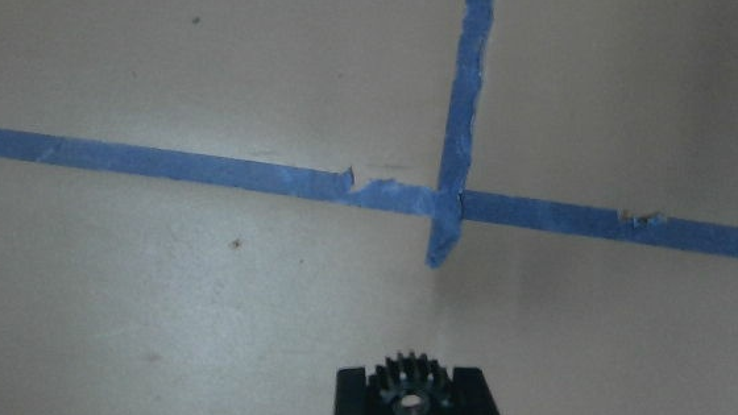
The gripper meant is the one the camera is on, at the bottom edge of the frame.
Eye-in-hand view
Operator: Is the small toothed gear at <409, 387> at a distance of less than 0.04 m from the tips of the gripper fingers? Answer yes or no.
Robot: yes
